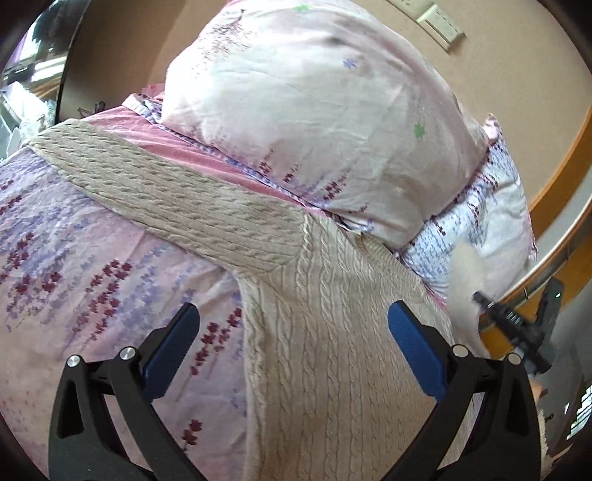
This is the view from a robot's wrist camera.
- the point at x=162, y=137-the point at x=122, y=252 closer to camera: The point at x=122, y=252
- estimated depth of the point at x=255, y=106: 25 centimetres
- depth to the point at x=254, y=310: 18 centimetres
